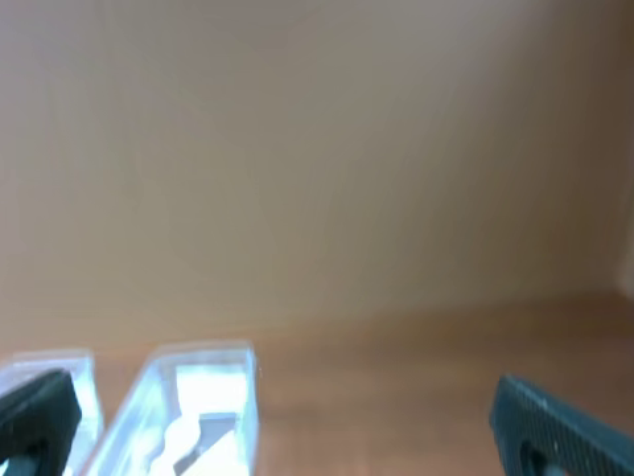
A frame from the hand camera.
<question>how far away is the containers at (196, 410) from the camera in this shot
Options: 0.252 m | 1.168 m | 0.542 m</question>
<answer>0.542 m</answer>
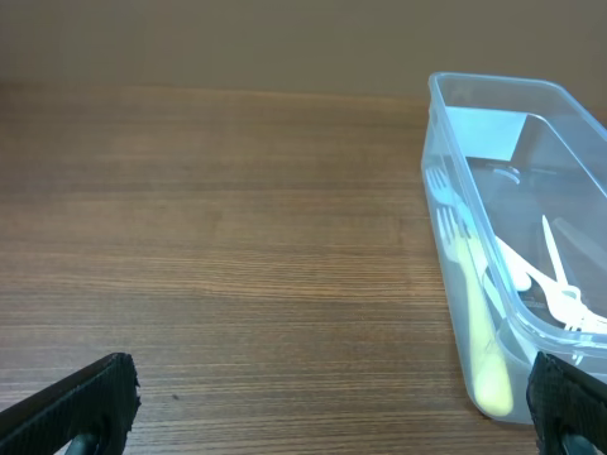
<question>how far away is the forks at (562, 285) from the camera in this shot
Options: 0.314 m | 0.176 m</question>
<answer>0.314 m</answer>
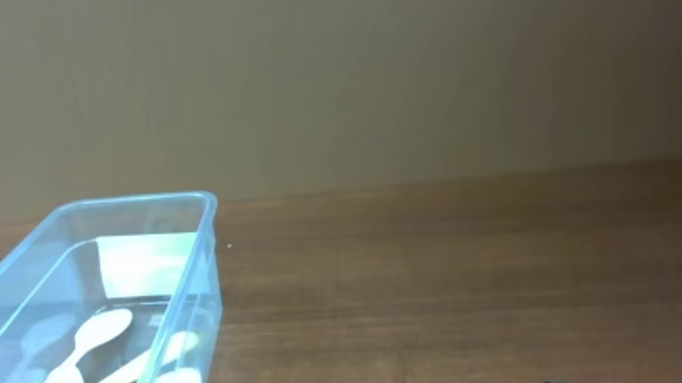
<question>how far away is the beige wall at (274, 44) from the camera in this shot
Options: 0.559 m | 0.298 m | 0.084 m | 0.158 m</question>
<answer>0.559 m</answer>
